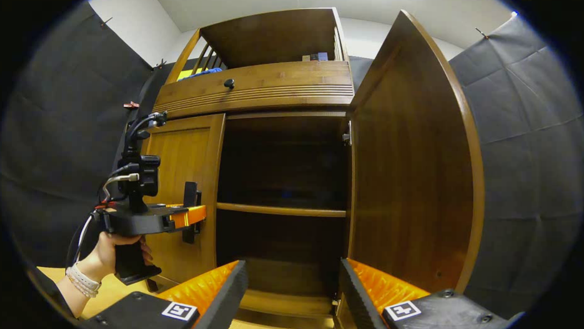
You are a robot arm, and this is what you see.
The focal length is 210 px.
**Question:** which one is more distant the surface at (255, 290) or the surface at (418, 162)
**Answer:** The surface at (255, 290)

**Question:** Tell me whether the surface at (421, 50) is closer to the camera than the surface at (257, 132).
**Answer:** Yes

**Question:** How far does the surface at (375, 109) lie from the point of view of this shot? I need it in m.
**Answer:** 0.228m

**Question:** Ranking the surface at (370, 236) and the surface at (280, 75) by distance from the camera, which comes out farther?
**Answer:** The surface at (280, 75)

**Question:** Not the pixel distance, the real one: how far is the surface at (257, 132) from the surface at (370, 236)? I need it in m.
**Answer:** 0.435m

